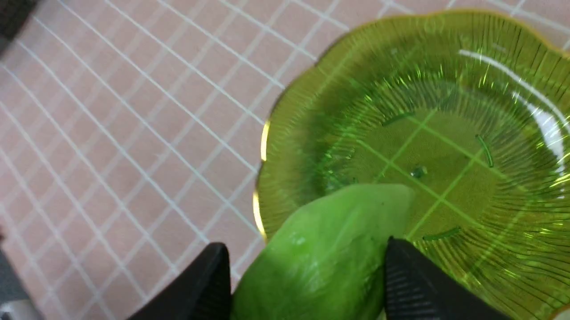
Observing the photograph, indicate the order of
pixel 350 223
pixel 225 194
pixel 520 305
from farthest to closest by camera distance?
1. pixel 225 194
2. pixel 520 305
3. pixel 350 223

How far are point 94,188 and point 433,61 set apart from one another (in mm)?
394

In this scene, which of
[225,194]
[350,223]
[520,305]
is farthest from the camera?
[225,194]

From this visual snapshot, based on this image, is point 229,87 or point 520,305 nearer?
point 520,305

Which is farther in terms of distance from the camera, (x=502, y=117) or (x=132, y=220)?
(x=132, y=220)

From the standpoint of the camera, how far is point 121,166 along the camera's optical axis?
46.7cm

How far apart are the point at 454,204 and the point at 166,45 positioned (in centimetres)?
37.0

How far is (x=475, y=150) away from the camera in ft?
1.025

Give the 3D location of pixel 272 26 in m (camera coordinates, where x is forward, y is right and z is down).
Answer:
(0.429, -0.022, -0.150)

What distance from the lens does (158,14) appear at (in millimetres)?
503

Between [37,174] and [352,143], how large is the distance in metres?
0.421

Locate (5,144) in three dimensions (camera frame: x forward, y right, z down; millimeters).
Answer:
(565, -402, -32)

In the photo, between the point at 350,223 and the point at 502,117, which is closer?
the point at 350,223

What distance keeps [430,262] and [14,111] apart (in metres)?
0.649

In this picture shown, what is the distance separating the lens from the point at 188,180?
424 mm

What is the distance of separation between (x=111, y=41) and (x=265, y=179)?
0.330 meters

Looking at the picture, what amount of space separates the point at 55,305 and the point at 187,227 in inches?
7.56

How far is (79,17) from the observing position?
0.561 m

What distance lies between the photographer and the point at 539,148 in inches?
11.52

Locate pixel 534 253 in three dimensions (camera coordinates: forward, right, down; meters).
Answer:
(0.281, 0.167, 0.060)

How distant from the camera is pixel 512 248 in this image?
0.946 feet

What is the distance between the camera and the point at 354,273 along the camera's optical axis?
0.113 meters

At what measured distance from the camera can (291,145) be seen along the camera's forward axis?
0.349m
